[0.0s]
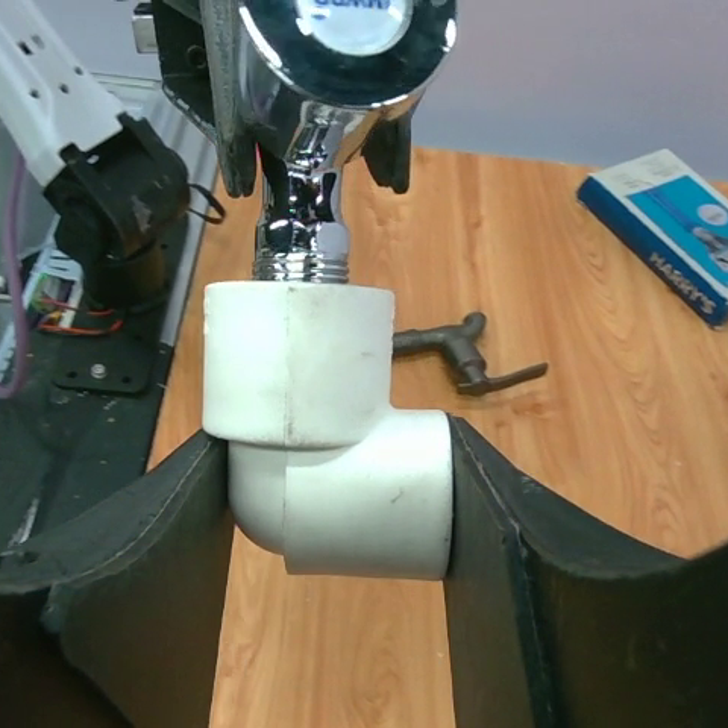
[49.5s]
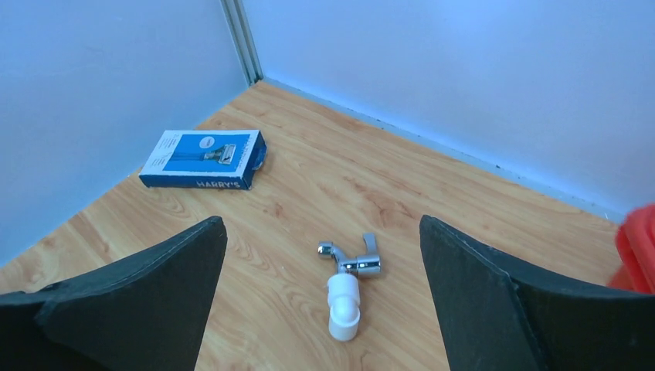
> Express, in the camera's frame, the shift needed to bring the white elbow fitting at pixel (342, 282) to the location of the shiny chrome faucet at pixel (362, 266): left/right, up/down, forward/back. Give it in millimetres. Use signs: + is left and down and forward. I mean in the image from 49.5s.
[-26, -12, +28]
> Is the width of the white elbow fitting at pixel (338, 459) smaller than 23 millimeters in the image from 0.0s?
No
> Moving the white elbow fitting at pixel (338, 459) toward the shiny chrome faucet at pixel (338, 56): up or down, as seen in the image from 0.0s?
up
